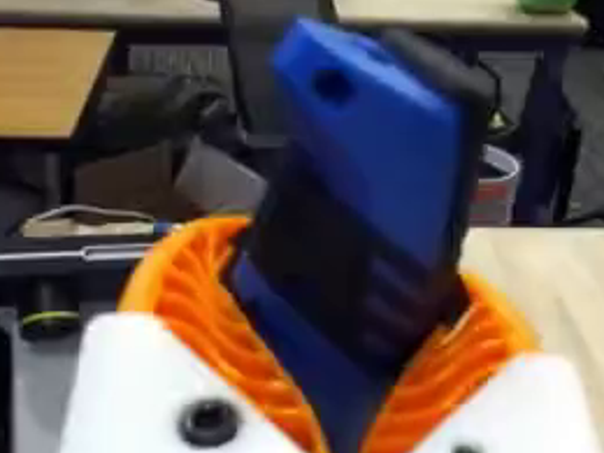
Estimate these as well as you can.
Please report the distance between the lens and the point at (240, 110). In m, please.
1.74
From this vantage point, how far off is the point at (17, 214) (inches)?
34
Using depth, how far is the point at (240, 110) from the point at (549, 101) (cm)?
124
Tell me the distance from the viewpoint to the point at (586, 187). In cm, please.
321
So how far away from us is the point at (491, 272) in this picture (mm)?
880
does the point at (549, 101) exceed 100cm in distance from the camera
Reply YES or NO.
YES.
